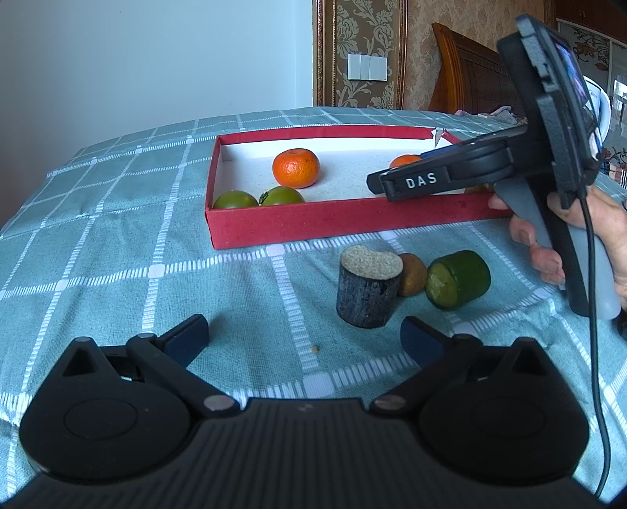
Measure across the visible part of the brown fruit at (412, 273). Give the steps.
Physical span ~ 2.5 cm
Endpoints: (411, 296), (414, 254)
Apparent span = sqrt((414 - 411)**2 + (296 - 254)**2) = 42 px
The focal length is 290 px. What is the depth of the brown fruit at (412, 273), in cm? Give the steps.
Distance from the camera = focal length * physical span / apparent span = 290 * 2.5 / 42 = 17.3 cm
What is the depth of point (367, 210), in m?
0.212
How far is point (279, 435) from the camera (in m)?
0.050
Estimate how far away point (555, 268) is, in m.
0.136
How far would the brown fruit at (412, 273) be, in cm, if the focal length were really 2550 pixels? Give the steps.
Distance from the camera = focal length * physical span / apparent span = 2550 * 2.5 / 42 = 151.8 cm
